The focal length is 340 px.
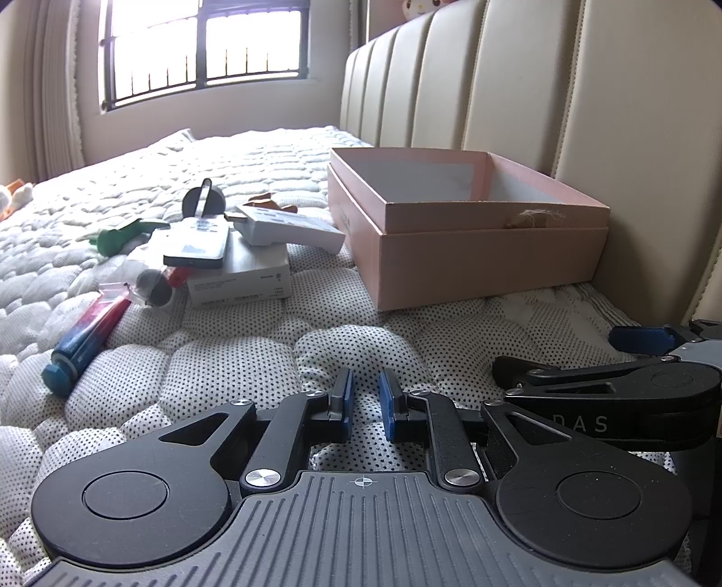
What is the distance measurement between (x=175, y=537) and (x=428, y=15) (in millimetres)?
764

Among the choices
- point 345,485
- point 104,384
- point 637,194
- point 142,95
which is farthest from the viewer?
point 142,95

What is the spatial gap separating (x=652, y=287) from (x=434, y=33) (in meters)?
0.545

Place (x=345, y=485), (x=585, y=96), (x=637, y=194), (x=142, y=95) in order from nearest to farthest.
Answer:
(x=345, y=485)
(x=637, y=194)
(x=585, y=96)
(x=142, y=95)

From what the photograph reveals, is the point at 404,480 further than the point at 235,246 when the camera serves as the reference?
No

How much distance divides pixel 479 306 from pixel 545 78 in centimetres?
26.5

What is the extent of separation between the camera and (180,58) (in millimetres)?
1515

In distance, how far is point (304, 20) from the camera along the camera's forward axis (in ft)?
5.225

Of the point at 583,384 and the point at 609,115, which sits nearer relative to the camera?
the point at 583,384

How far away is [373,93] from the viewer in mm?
790

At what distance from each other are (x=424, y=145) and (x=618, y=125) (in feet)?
1.291

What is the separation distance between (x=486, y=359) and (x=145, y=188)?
0.622 meters

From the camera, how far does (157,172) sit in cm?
62.2

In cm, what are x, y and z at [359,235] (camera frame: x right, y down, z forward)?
(-0.1, -4.2, 22.9)

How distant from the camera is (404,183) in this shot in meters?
0.368

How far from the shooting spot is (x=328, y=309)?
0.211 m

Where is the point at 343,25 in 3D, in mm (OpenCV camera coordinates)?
(-118, -1739, 1641)

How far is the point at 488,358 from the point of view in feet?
0.587

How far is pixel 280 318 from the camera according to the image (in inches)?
8.14

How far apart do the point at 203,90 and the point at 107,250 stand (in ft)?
6.579

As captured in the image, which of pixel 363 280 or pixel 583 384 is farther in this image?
pixel 363 280

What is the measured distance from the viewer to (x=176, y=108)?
165.8 cm

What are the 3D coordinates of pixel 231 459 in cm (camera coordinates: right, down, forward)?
(-3.2, 3.9, 7.0)
